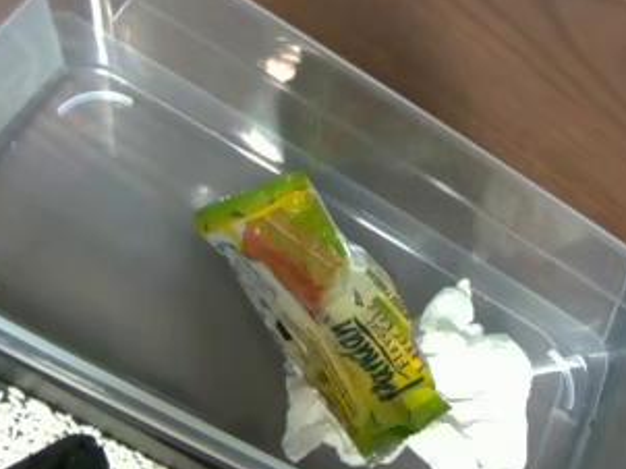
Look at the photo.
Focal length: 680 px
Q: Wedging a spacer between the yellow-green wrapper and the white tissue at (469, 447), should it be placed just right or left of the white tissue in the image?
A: Left.
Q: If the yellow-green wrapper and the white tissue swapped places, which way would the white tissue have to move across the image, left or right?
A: Left.
